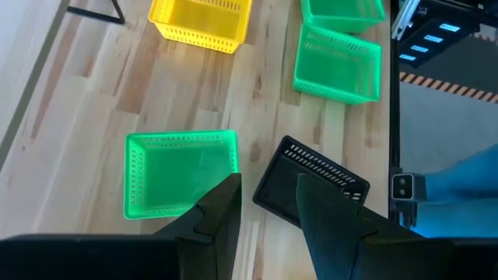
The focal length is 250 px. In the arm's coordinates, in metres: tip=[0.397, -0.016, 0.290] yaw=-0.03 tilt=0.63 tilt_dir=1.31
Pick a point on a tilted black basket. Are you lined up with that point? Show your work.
Tilted black basket: pixel (281, 182)
Going straight down, the gripper lands at: (226, 204)
Gap right in the picture ≈ 0.089 m
Gap up in the picture ≈ 0.037 m
Picture right, in the arm's axes = (cos(yaw), sin(yaw)) = (cos(-0.03), sin(-0.03)) = (1.000, -0.030)
Picture up, in the arm's axes = (-sin(yaw), cos(yaw)) = (0.030, 1.000)
Move = gap right × picture right + gap up × picture up = 0.089 × (1.000, -0.030) + 0.037 × (0.030, 1.000) = (0.090, 0.034) m
Target = tip + move = (0.397, -0.016) + (0.090, 0.034) = (0.487, 0.018) m
Distance to move = √(0.090² + 0.034²) = 0.096 m
Lined up (within 0.02 m)? 0.096 ≥ 0.02, so no
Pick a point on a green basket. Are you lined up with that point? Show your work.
Green basket: pixel (180, 171)
Going straight down, the gripper lands at: (226, 204)
Gap right in the picture ≈ -0.074 m
Gap up in the picture ≈ 0.050 m
Picture right, in the arm's axes = (cos(yaw), sin(yaw)) = (cos(-0.03), sin(-0.03)) = (1.000, -0.030)
Picture up, in the arm's axes = (-sin(yaw), cos(yaw)) = (0.030, 1.000)
Move = gap right × picture right + gap up × picture up = -0.074 × (1.000, -0.030) + 0.050 × (0.030, 1.000) = (-0.072, 0.052) m
Target = tip + move = (0.397, -0.016) + (-0.072, 0.052) = (0.325, 0.036) m
Distance to move = √((-0.072)² + 0.052²) = 0.089 m
Lined up (within 0.02 m)? 0.089 ≥ 0.02, so no
